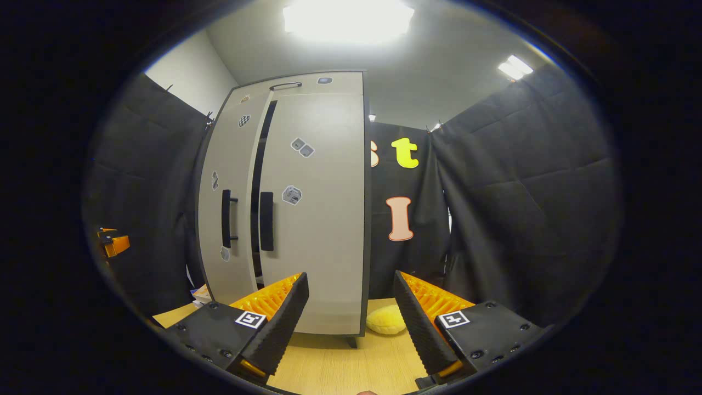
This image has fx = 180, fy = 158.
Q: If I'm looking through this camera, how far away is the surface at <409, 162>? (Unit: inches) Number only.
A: 45.9
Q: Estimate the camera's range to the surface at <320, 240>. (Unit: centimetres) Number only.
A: 36.7
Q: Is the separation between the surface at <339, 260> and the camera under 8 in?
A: no
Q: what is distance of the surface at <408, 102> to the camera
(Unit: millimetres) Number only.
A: 1189
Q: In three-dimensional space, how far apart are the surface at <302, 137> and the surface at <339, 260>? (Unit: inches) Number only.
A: 13.2
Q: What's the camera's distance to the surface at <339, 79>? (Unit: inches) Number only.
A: 17.5
